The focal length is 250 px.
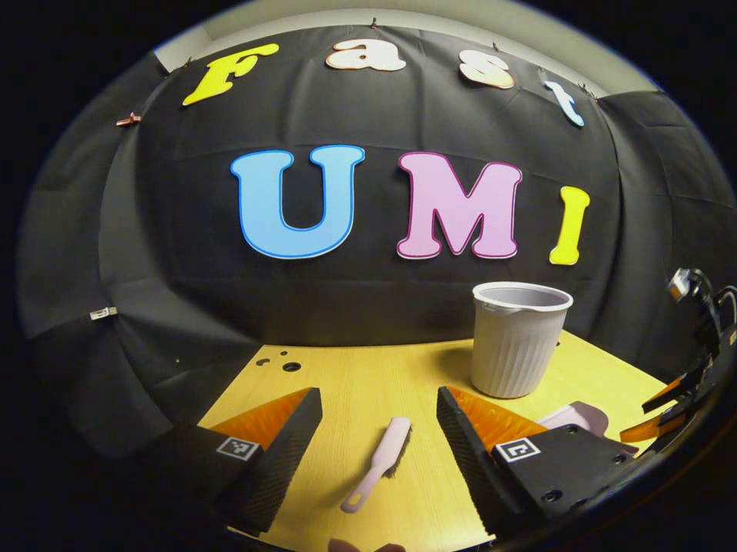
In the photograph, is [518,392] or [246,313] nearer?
[518,392]

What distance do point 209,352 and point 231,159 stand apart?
63.7 cm

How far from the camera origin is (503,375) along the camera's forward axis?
0.410m

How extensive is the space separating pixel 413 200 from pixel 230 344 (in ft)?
2.296

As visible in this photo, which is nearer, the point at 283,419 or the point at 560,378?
the point at 283,419

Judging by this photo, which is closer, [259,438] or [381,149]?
[259,438]

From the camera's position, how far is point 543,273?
627 mm

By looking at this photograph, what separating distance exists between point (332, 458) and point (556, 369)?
60.7cm

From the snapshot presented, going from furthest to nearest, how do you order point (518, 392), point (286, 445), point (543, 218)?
point (543, 218), point (518, 392), point (286, 445)

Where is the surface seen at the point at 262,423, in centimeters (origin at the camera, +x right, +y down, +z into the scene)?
(-5.5, 8.4, 9.5)

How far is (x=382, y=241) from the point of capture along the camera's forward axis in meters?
0.584

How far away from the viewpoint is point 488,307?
0.403 metres

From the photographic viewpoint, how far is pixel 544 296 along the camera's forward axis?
461 millimetres

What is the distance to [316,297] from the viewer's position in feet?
2.061

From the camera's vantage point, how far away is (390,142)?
50.1cm

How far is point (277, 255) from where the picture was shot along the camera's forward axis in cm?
56.7

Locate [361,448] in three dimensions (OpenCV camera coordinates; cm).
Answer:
(-1.8, 35.4, 34.0)

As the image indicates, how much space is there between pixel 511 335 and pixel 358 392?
1.212 feet

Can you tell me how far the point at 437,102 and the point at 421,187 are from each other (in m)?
0.284

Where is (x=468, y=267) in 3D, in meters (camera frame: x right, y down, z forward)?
(0.266, -0.028, 0.615)

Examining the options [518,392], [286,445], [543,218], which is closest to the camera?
[286,445]

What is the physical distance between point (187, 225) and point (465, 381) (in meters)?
0.858

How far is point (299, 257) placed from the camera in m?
0.574
